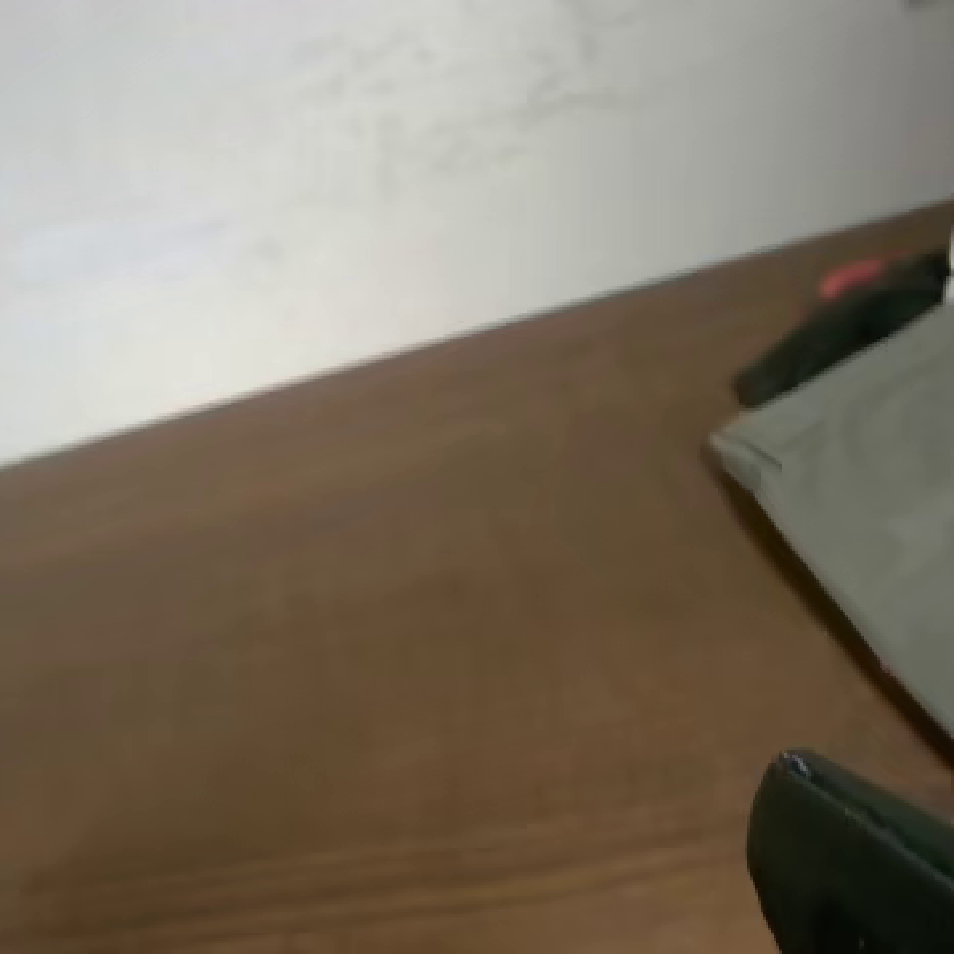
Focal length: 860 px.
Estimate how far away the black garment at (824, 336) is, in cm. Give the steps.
Physical size ≈ 13.7 cm
Edge pixels: (735, 387), (948, 268)
Apparent size = sqrt((948 - 735)^2 + (387 - 268)^2) = 244 px
Depth = focal length * physical size / apparent size = 860 * 13.7 / 244 = 48.3 cm
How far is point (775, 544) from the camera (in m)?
0.358
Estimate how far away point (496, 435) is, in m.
0.497
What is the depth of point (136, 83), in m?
0.532
